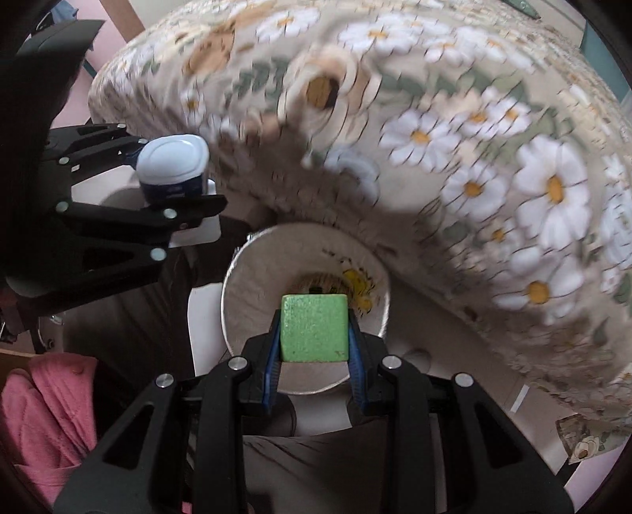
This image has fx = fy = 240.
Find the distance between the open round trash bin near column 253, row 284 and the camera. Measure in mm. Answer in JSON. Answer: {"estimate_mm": 430}
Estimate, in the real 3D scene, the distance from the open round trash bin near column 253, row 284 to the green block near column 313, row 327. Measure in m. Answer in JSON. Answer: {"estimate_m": 0.350}
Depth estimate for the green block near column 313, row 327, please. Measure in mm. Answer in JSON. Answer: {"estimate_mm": 97}
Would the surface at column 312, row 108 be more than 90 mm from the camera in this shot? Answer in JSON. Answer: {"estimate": true}
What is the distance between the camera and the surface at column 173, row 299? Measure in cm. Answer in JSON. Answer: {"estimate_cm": 27.7}
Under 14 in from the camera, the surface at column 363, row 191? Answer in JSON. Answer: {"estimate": true}
